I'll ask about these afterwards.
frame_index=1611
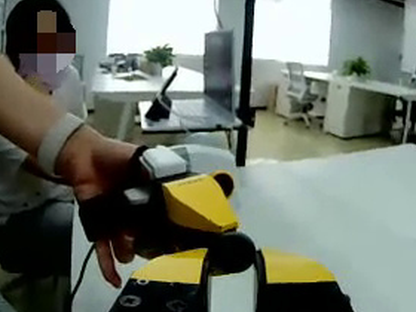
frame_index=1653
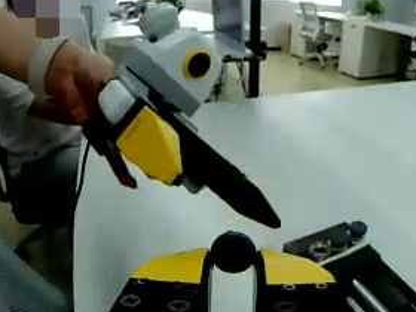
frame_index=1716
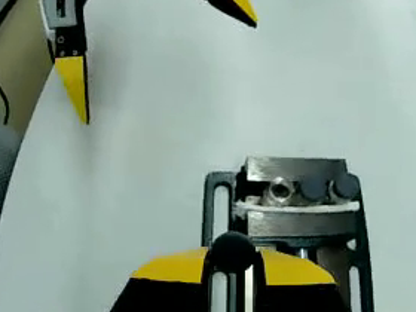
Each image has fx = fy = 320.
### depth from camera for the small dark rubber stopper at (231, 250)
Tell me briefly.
Somewhere near 12.5 centimetres.

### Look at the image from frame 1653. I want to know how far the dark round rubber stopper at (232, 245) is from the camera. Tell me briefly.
12.1 centimetres from the camera.

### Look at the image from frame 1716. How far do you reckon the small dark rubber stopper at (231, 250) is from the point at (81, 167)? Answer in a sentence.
I'd say 19.2 centimetres.

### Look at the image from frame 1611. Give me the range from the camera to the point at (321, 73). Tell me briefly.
480.7 centimetres or so.

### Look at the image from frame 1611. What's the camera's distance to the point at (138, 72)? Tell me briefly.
Approximately 325.5 centimetres.

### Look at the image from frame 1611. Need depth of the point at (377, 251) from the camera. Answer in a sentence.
The point at (377, 251) sits about 47.6 centimetres away.

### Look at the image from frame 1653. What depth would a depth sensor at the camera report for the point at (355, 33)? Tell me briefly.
364.5 centimetres.

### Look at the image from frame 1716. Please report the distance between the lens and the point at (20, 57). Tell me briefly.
Roughly 130.2 centimetres from the viewpoint.

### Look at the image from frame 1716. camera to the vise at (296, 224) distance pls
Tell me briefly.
20.7 centimetres from the camera.

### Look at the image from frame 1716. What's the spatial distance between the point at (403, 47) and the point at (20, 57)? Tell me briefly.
approx 156.5 centimetres

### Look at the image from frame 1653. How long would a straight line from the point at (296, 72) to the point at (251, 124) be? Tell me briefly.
375.5 centimetres

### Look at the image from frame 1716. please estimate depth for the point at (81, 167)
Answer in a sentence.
It's roughly 26.9 centimetres from the lens.

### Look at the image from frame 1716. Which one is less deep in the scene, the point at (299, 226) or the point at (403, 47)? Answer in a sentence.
The point at (299, 226) is closest.

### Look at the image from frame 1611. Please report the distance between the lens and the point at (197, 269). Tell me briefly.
Around 9.6 centimetres.

